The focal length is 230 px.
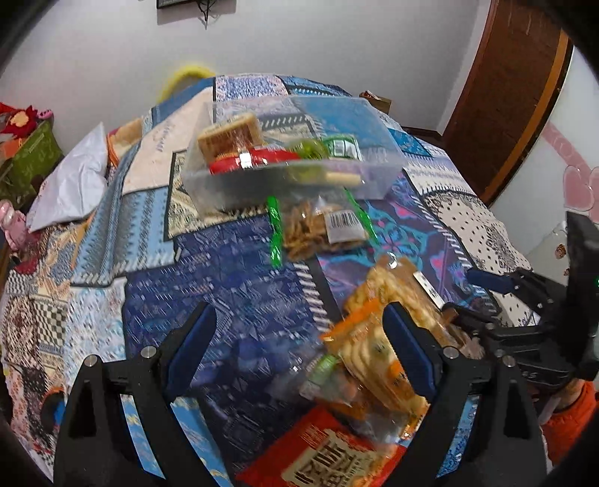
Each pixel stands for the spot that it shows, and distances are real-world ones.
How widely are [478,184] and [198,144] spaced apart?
81.71 inches

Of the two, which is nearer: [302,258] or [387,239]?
[302,258]

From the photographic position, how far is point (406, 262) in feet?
0.66

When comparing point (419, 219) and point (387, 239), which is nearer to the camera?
point (387, 239)

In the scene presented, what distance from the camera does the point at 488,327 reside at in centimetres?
11.6

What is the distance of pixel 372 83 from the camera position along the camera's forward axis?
127.8 centimetres

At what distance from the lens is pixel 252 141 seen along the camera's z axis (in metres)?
0.24

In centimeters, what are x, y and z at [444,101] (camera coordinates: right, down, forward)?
(133.0, -129.3, 150.6)

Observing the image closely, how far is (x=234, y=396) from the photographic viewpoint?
0.15 meters

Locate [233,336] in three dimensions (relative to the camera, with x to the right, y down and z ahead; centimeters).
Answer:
(-5.7, 8.0, 17.9)

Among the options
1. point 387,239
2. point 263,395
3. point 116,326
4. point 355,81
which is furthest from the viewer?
point 355,81

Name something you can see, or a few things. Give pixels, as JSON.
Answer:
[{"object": "orange sleeve", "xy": [568, 416]}]

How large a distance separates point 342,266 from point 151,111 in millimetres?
674

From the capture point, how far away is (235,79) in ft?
1.47

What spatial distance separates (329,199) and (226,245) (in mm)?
119

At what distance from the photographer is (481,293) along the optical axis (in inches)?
8.41

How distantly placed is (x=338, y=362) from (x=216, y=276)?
14.0cm

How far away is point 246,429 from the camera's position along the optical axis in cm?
13.1
